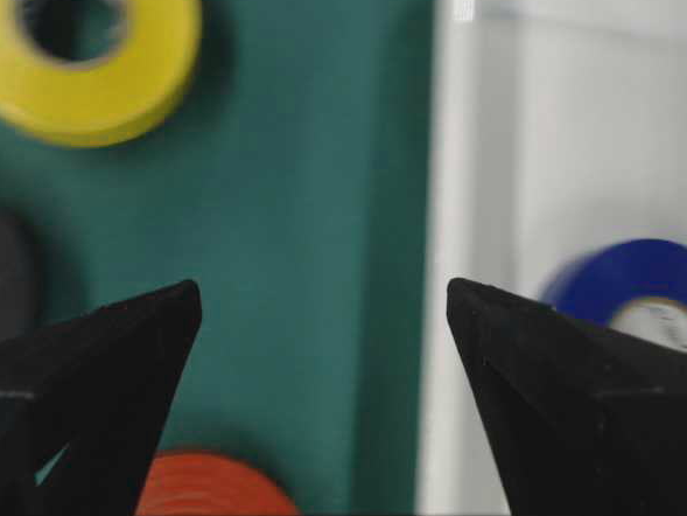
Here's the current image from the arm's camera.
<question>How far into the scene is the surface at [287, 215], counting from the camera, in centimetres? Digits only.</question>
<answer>24.8</answer>
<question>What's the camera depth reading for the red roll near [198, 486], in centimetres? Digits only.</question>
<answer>21.6</answer>
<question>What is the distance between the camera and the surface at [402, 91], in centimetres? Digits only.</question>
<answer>26.1</answer>
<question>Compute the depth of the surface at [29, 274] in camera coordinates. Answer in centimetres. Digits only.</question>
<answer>21.5</answer>
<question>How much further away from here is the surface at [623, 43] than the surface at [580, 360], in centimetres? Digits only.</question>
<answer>17.9</answer>
